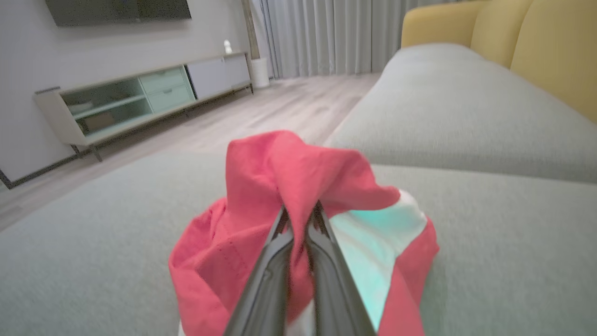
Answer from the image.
Distance, the surface at [260, 79] to the surface at [181, 19]?
Options: 1.7 m | 1.1 m
1.1 m
Could you estimate how far the surface at [156, 63] is from the camera?
Options: 2.2 m | 4.6 m
2.2 m
Is the surface at [143, 271] less than 0.4 m from the camera?
Options: No | Yes
Yes
Give me the difference in range between the surface at [155, 66] and the surface at [80, 122], the first being farther.
Options: 0.1 m | 0.6 m | 0.2 m | 0.4 m
0.6 m
Distance from the surface at [143, 271] to the surface at [156, 63]?
Options: 2.6 m | 5.1 m
2.6 m
distance from camera to the surface at [181, 19]?
Options: 1.3 m | 2.2 m
2.2 m
the depth at the surface at [447, 220]?
Options: 0.7 m | 0.2 m | 0.4 m
0.2 m
